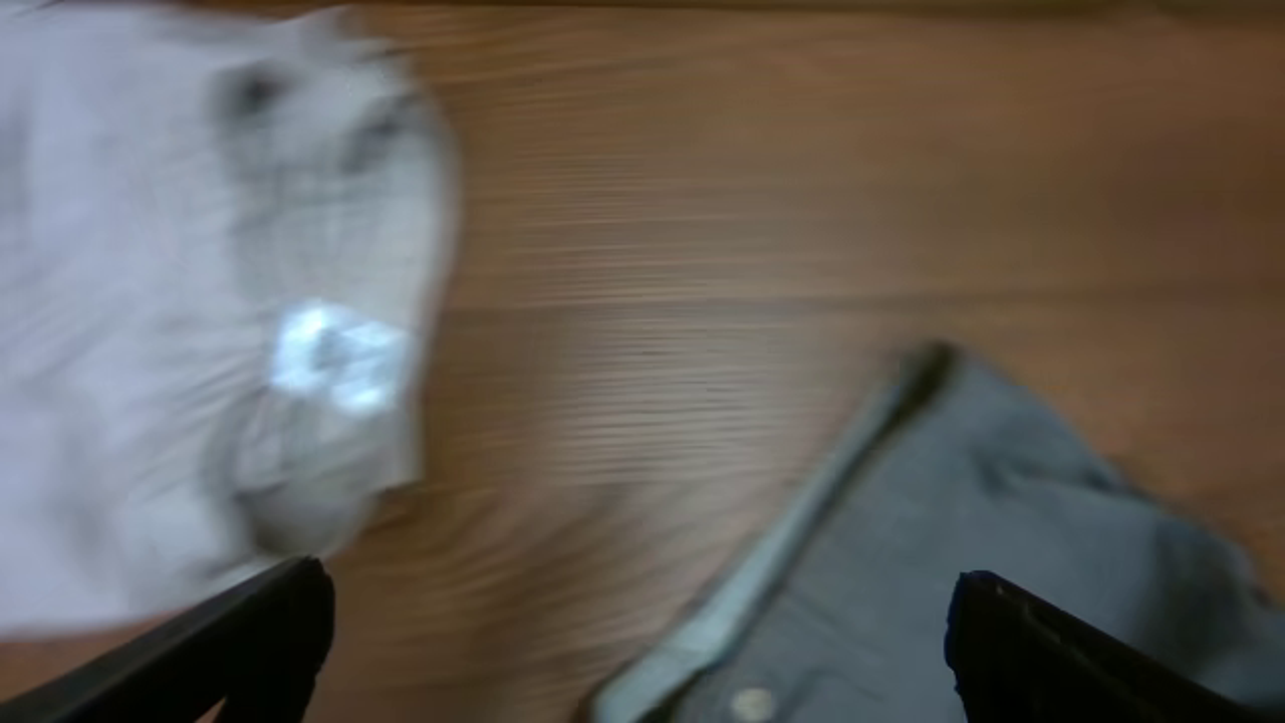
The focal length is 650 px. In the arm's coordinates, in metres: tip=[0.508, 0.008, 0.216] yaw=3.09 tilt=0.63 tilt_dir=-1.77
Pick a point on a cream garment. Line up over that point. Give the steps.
Cream garment: pixel (229, 203)
Going straight down, the gripper lands at: (589, 511)
Offset right in the image: about -0.149 m
Offset up in the image: about 0.121 m
Image right, in the arm's axes = (cos(yaw), sin(yaw)) = (cos(3.09), sin(3.09)) = (-0.999, 0.052)
Image up, in the arm's axes = (-sin(yaw), cos(yaw)) = (-0.052, -0.999)
Move = offset right * image right + offset up * image up = -0.149 * (-0.999, 0.052) + 0.121 * (-0.052, -0.999) = (0.143, -0.129) m
Target = tip + move = (0.508, 0.008) + (0.143, -0.129) = (0.651, -0.121) m
Length of the move = sqrt(0.143^2 + (-0.129)^2) = 0.193 m
Lined up before moving (within 0.02 m)? 0.193 >= 0.02, so no
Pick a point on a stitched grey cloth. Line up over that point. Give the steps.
Stitched grey cloth: pixel (960, 485)
Going straight down, the gripper lands at: (589, 511)
Offset right in the image: about 0.188 m
Offset up in the image: about 0.014 m
Image right, in the arm's axes = (cos(yaw), sin(yaw)) = (cos(3.09), sin(3.09)) = (-0.999, 0.052)
Image up, in the arm's axes = (-sin(yaw), cos(yaw)) = (-0.052, -0.999)
Move = offset right * image right + offset up * image up = 0.188 * (-0.999, 0.052) + 0.014 * (-0.052, -0.999) = (-0.189, -0.004) m
Target = tip + move = (0.508, 0.008) + (-0.189, -0.004) = (0.319, 0.004) m
Length of the move = sqrt((-0.189)^2 + (-0.004)^2) = 0.189 m
Lined up before moving (within 0.02 m)? 0.189 >= 0.02, so no
